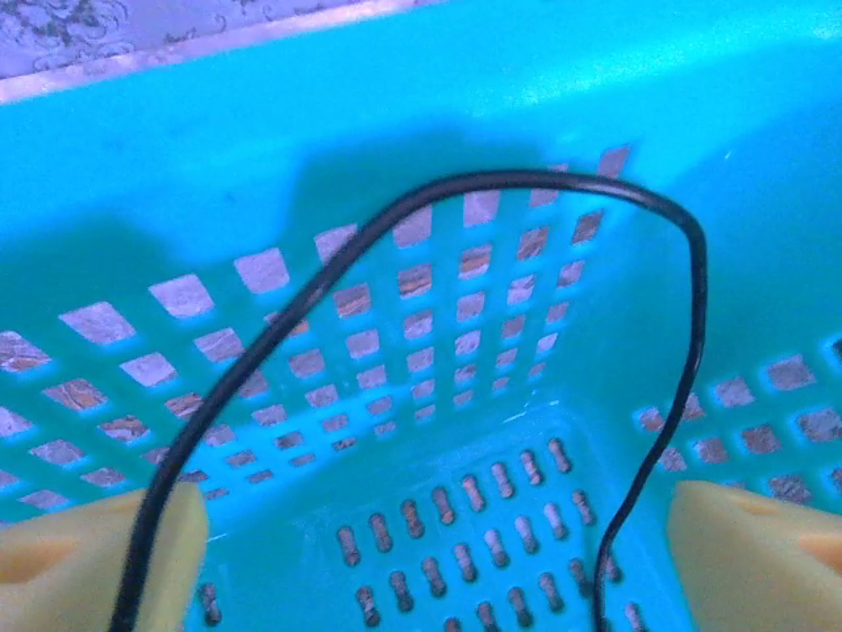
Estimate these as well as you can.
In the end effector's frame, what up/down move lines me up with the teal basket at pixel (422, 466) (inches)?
0.9 inches down
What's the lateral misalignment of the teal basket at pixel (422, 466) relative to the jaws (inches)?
0.1 inches left
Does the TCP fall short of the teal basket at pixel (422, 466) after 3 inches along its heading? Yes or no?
No
